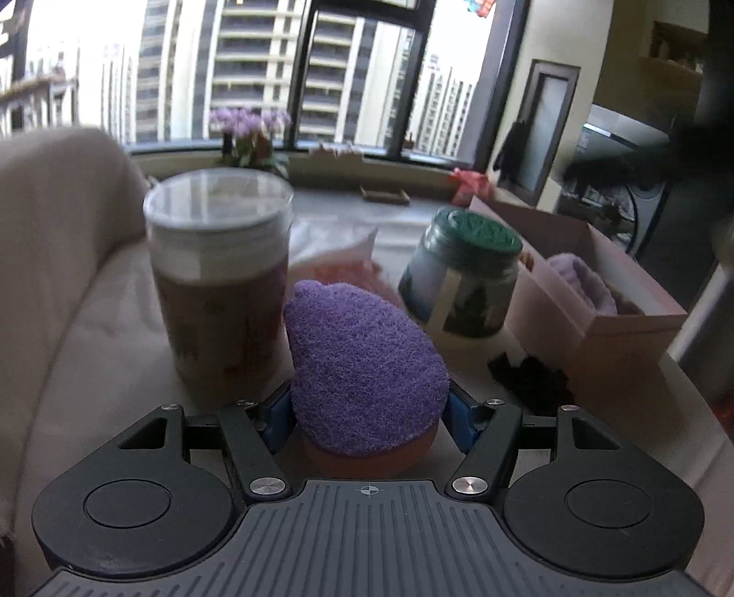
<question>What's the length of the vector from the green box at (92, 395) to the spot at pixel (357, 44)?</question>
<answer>I'd need a view that shows the green box, and this one doesn't.</answer>
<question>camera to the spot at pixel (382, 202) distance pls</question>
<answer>6.8 feet</answer>
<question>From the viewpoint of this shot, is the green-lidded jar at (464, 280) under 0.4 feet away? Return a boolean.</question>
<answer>False</answer>
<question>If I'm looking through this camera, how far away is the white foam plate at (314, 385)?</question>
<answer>I can't spot any white foam plate.</answer>
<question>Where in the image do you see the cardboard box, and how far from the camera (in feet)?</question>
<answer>(614, 330), 0.7 feet</answer>
